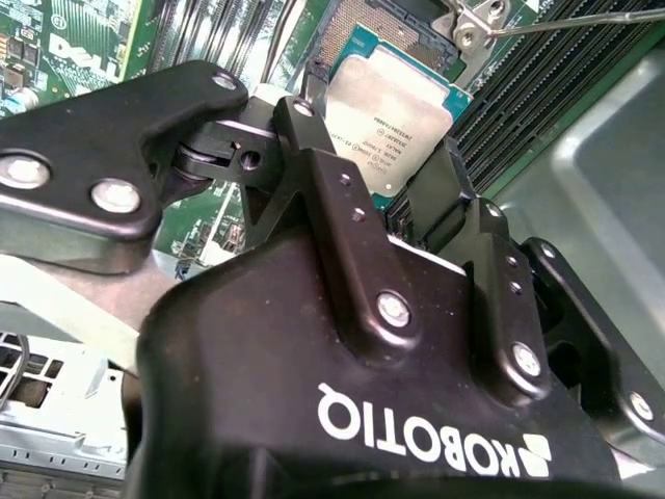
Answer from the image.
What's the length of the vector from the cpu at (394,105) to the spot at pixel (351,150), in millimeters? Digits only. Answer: 19
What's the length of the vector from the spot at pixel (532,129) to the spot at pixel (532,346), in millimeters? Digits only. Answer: 140
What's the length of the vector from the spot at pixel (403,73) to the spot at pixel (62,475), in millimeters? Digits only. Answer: 303
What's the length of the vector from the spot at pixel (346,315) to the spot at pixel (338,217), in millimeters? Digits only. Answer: 18
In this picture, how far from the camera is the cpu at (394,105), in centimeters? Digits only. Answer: 12.8
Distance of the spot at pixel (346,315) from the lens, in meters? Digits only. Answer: 0.061
